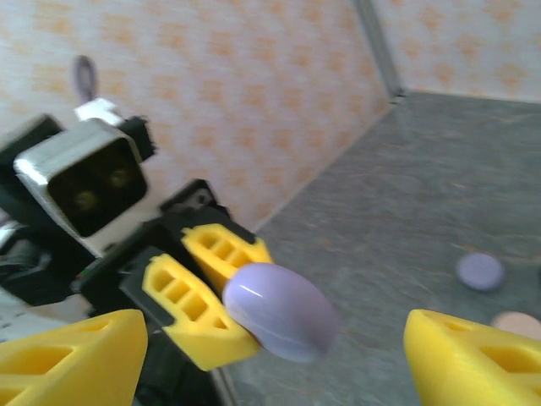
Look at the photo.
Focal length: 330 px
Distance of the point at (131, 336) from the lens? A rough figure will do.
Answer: 9 centimeters
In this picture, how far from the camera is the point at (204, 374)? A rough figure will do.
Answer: 50 centimeters
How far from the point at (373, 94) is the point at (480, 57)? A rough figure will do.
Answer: 27 centimeters
